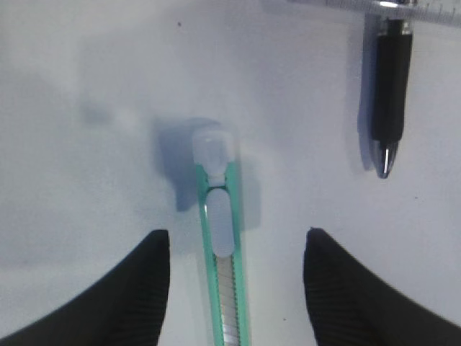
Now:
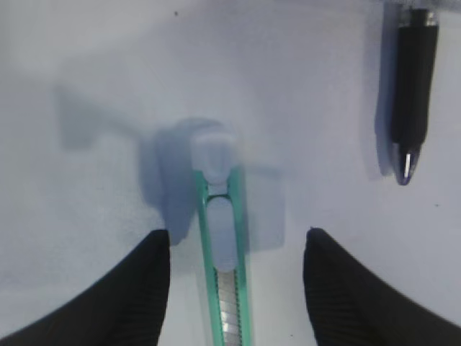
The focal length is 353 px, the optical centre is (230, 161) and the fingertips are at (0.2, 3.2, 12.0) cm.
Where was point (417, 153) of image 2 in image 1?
[395, 150]
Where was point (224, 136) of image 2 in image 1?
[222, 133]
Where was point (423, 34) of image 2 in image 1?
[400, 43]
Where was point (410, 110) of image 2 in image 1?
[388, 111]
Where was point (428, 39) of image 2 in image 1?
[404, 47]
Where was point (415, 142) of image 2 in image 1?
[393, 140]
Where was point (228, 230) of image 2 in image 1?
[226, 218]
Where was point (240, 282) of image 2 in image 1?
[237, 267]
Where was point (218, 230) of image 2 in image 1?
[217, 218]
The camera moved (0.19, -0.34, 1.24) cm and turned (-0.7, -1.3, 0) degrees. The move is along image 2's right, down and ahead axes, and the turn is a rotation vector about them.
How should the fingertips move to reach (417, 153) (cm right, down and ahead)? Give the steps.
Same point in image 1: (395, 150)
Lens distortion: small
Without the rotation = (395, 150) rotated by (0.7, 1.3, 0) degrees = (405, 146)
Parallax in x = 405 - 417 = -12 px
Pixels from centre = 405 - 230 = 175 px
Depth = (focal length · move right - pixels from centre · move ahead) / parallax = (353 · 0.19 - 175 · 1.24) / (-12) = (67.07 - 217) / (-12) = -149.93 / (-12) = 12.5 cm
Right of the camera = (x - centre x) · depth / focal length = (417 - 230) · 12.5 / 353 = 6.6 cm
Down from the camera = (y - centre y) · depth / focal length = (153 - 161) · 12.5 / 353 = -0.3 cm
Offset = (right, down, depth) - fingertips = (6.6, -0.3, 12.5) - (0.2, 3.2, 12.0) = (6.4, -3.5, 0.5) cm
Would the fingertips close on that exact spot? no
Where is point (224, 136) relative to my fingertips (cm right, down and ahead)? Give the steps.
Same point in image 1: (222, 133)
Lens distortion: small
Without the rotation = (222, 133) rotated by (0.7, 1.3, 0) degrees = (230, 129)
Parallax in y = 129 - 136 = -7 px, too small to triangulate
Depth by eye ≈ 11.4 cm
Right of the camera = (x - centre x) · depth / focal length = (224 - 230) · 11.4 / 353 = -0.2 cm
Down from the camera = (y - centre y) · depth / focal length = (136 - 161) · 11.4 / 353 = -0.8 cm
Offset = (right, down, depth) - fingertips = (-0.2, -0.8, 11.4) - (0.2, 3.2, 12.0) = (-0.4, -4.0, -0.6) cm
Would the fingertips close on that exact spot? no
